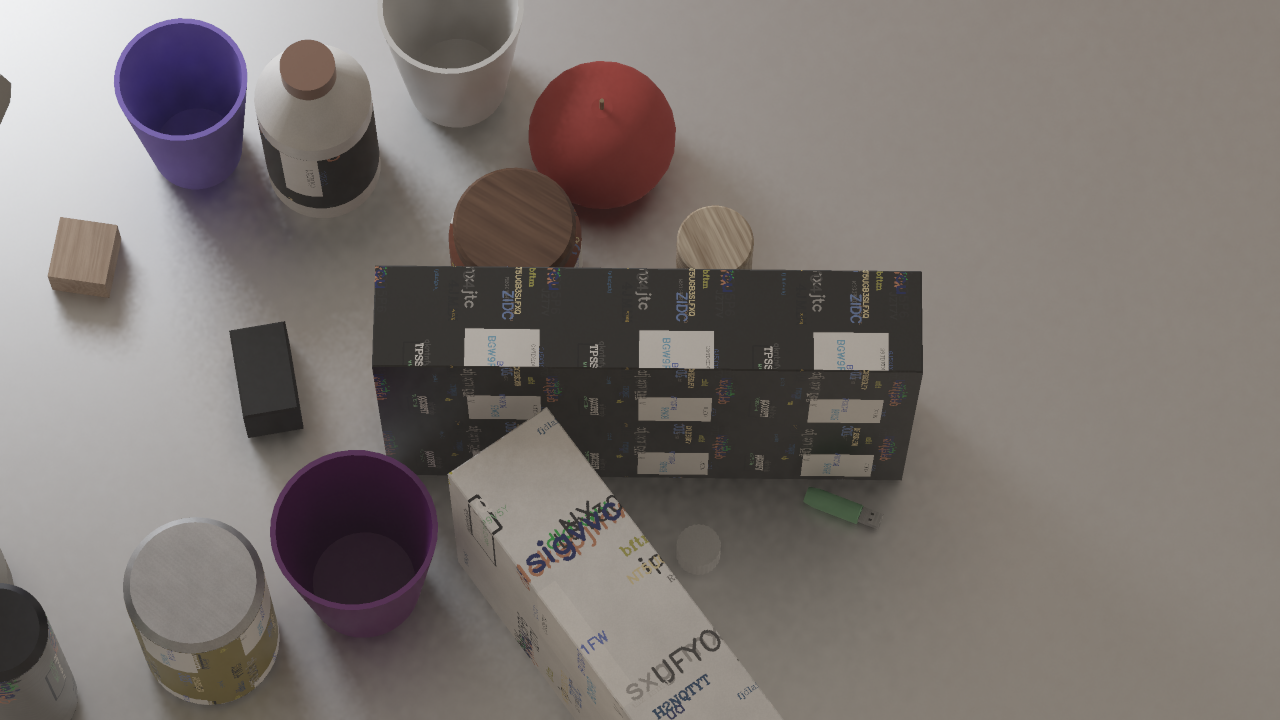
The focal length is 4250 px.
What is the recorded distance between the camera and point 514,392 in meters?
2.22

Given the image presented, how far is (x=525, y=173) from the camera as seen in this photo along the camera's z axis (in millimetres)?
2302

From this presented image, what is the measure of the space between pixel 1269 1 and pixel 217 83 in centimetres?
60.6

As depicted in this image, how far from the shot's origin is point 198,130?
241.3 cm

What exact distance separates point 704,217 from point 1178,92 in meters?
0.30

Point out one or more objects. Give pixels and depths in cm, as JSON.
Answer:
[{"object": "can", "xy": [202, 610], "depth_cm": 220.6}, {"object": "plug", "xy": [842, 507], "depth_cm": 232.9}]

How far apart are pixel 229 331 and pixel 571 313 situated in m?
0.24

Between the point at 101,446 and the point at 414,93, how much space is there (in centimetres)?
26.4

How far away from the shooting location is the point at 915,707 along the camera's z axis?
230.3 centimetres

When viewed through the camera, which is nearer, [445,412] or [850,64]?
[445,412]

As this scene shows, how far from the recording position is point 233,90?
237.1 cm

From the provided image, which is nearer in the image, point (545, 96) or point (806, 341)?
point (806, 341)

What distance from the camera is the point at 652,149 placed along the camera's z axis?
2.35 metres

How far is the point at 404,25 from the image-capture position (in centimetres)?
238.6

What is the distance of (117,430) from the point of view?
2356 millimetres

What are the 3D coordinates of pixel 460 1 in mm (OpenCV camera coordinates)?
(-101, -202, 2396)

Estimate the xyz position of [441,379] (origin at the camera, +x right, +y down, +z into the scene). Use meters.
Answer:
(-0.103, 0.010, 2.199)
